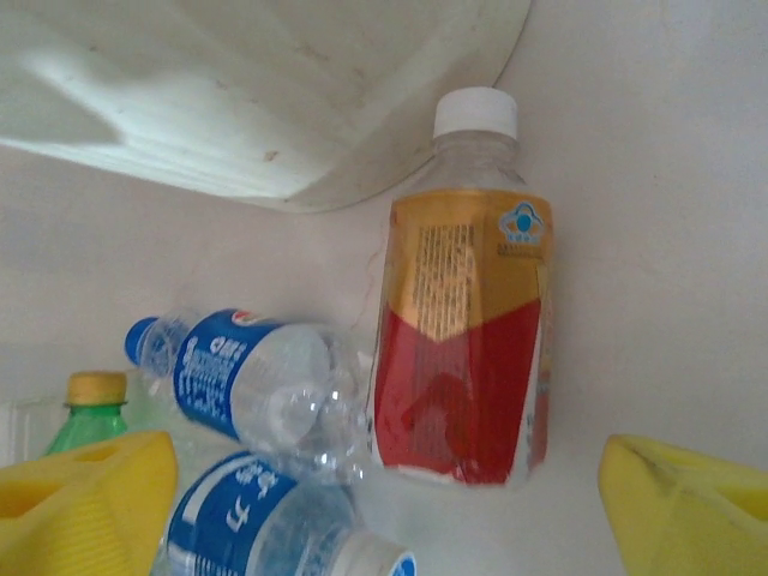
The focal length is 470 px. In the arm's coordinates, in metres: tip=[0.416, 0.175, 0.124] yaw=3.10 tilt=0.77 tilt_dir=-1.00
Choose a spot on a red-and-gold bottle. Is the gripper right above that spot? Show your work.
Red-and-gold bottle: pixel (462, 348)
Where the gripper would land: (469, 425)
Offset right in the image: about -0.001 m
Offset up in the image: about 0.023 m
Image right, in the arm's axes = (cos(yaw), sin(yaw)) = (cos(3.10), sin(3.10)) = (-0.999, 0.042)
Image up, in the arm's axes = (-sin(yaw), cos(yaw)) = (-0.042, -0.999)
Move = offset right * image right + offset up * image up = -0.001 * (-0.999, 0.042) + 0.023 * (-0.042, -0.999) = (0.000, -0.023) m
New position = tip + move = (0.416, 0.175) + (0.000, -0.023) = (0.416, 0.152) m
Distance to move = sqrt(0.000^2 + (-0.023)^2) = 0.023 m
Lined up (within 0.02 m)? 0.023 >= 0.02, so no
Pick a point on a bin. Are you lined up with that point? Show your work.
Bin: pixel (240, 96)
Where the gripper would land: (469, 425)
Offset right in the image: about -0.046 m
Offset up in the image: about 0.090 m
Image right, in the arm's axes = (cos(yaw), sin(yaw)) = (cos(3.10), sin(3.10)) = (-0.999, 0.042)
Image up, in the arm's axes = (-sin(yaw), cos(yaw)) = (-0.042, -0.999)
Move = offset right * image right + offset up * image up = -0.046 * (-0.999, 0.042) + 0.090 * (-0.042, -0.999) = (0.042, -0.092) m
New position = tip + move = (0.416, 0.175) + (0.042, -0.092) = (0.458, 0.083) m
Distance to move = sqrt(0.042^2 + (-0.092)^2) = 0.101 m
Lined up (within 0.02 m)? 0.101 >= 0.02, so no
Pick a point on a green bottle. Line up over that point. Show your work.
Green bottle: pixel (90, 420)
Where the gripper would land: (469, 425)
Offset right in the image: about -0.225 m
Offset up in the image: about -0.017 m
Image right, in the arm's axes = (cos(yaw), sin(yaw)) = (cos(3.10), sin(3.10)) = (-0.999, 0.042)
Image up, in the arm's axes = (-sin(yaw), cos(yaw)) = (-0.042, -0.999)
Move = offset right * image right + offset up * image up = -0.225 * (-0.999, 0.042) + (-0.017) * (-0.042, -0.999) = (0.225, 0.008) m
New position = tip + move = (0.416, 0.175) + (0.225, 0.008) = (0.641, 0.183) m
Distance to move = sqrt(0.225^2 + 0.008^2) = 0.225 m
Already lined up (within 0.02 m)? 0.225 >= 0.02, so no
